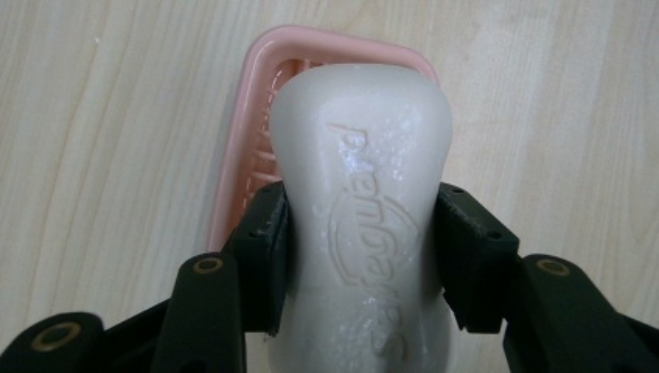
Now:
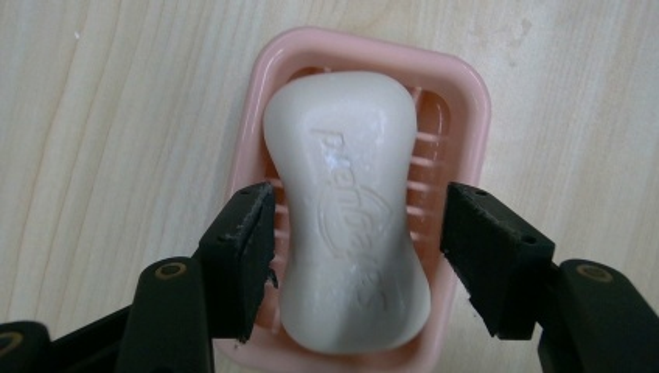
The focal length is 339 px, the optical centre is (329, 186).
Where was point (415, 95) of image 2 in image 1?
hidden
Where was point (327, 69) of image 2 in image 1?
[306, 60]
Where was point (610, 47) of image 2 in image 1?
[546, 43]
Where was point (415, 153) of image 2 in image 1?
hidden
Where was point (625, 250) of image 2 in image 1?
[569, 214]
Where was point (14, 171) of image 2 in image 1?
[41, 155]
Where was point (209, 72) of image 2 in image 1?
[209, 68]
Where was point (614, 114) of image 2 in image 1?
[553, 98]
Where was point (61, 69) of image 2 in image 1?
[83, 67]
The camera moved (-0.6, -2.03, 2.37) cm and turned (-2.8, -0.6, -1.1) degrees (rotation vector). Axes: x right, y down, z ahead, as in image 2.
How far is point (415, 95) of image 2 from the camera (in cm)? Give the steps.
In image 1: hidden, so can't triangulate
Depth by eye: about 13.2 cm
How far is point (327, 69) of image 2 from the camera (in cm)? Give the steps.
In image 1: (306, 60)
Lens distortion: small
With the camera's turn undone = (306, 60) rotated by (2.8, 0.6, 1.1) degrees = (312, 40)
Parallax in y = 40 - 69 = -29 px
Pixels from centre = 40 - 186 = -146 px
Depth = (focal length * move down - pixels from centre * move ahead) / parallax = (339 * (-2.03) - (-146) * 2.37) / (-29) = (-688.17 - (-346.02)) / (-29) = -342.15 / (-29) = 11.8 cm
